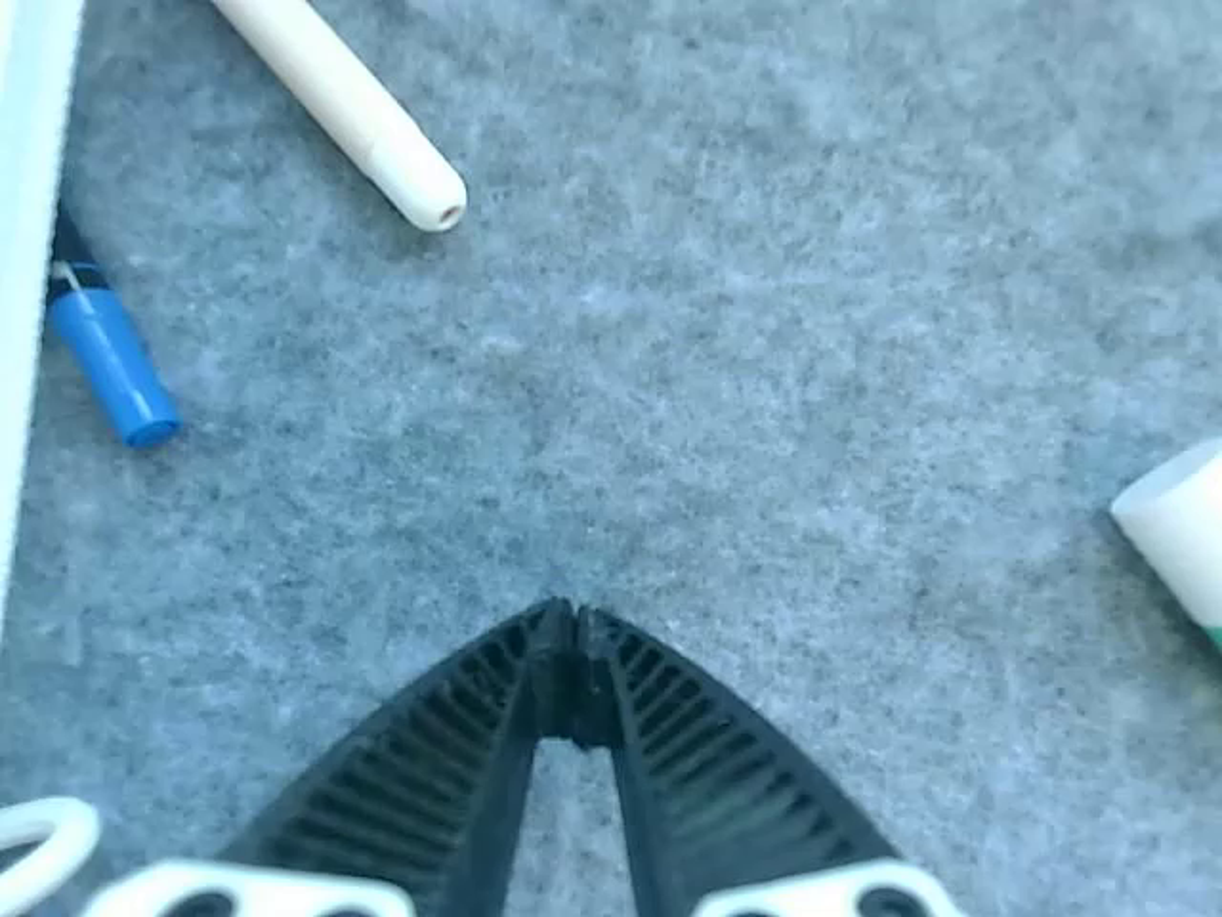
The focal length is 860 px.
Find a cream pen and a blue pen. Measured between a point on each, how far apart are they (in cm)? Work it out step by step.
Cream pen: pixel (346, 106), depth ≈ 14.0 cm
Blue pen: pixel (107, 346), depth ≈ 13.3 cm
Offset across the image ≈ 5.3 cm
Depth offset = 14.0 − 13.3 = 0.7 cm
Straight-line distance = √(offset across the image² + depth offset²) = √(5.3² + 0.7²) = 5.3 cm
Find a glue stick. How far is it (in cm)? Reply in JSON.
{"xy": [1180, 528], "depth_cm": 12.7}
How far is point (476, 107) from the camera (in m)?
0.150
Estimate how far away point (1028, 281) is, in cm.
14.6
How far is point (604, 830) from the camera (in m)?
0.131
